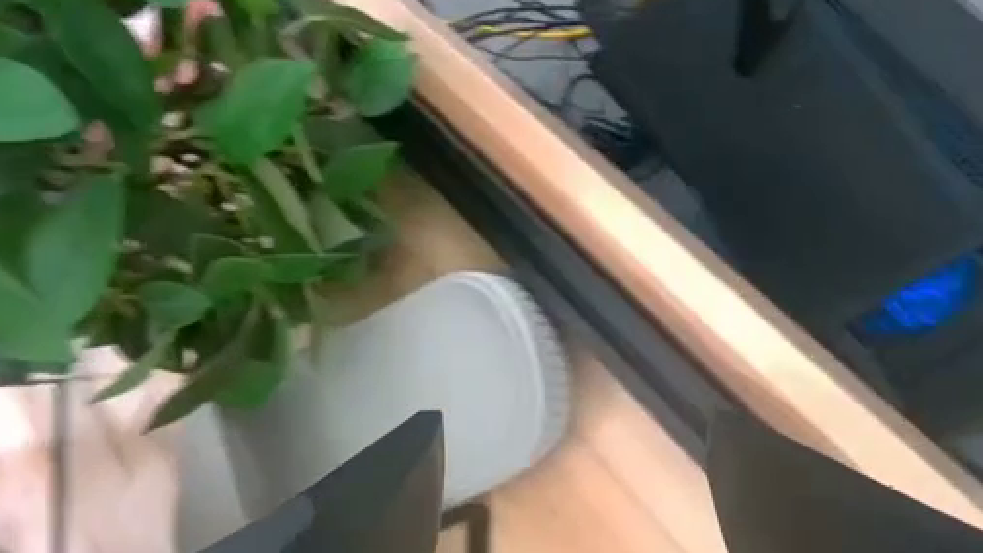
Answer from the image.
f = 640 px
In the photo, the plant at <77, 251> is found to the left of the gripper.
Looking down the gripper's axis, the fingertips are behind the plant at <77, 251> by 79 millimeters.
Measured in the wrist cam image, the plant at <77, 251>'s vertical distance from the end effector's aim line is 12 millimeters up.
